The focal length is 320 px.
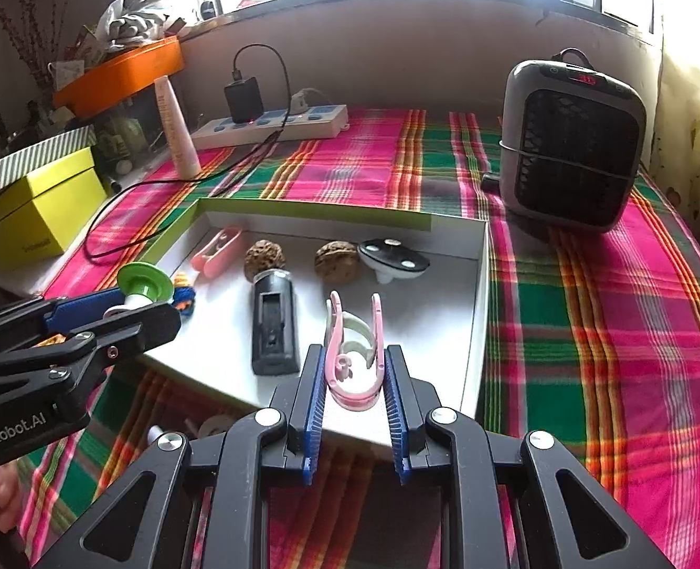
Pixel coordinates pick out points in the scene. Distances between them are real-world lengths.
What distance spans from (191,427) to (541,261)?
0.256 metres

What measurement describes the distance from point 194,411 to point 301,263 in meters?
0.129

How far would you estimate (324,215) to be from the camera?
23.4 cm

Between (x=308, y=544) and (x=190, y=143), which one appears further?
(x=190, y=143)

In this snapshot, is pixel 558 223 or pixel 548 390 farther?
pixel 558 223

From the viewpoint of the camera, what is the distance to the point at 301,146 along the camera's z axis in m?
0.389

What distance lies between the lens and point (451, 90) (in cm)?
44.9

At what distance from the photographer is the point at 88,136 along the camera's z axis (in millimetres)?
361

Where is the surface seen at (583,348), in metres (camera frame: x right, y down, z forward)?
(0.143, 0.041, 0.158)

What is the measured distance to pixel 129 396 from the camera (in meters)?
0.175

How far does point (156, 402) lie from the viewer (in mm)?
171

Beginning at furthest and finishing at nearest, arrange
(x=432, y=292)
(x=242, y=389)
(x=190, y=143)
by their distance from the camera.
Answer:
(x=190, y=143)
(x=432, y=292)
(x=242, y=389)

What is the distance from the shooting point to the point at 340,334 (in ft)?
0.390

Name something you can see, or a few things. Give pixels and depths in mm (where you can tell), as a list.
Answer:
- black-white knob (392, 254): 202 mm
- grey heater (571, 141): 173 mm
- shallow white box lid (479, 288)
- black block (274, 330): 174 mm

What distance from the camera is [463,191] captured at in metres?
0.271

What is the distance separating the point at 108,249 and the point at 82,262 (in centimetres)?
4.8

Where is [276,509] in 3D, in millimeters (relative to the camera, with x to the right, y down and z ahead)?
(-36, 110, 127)

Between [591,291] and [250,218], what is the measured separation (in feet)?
0.900
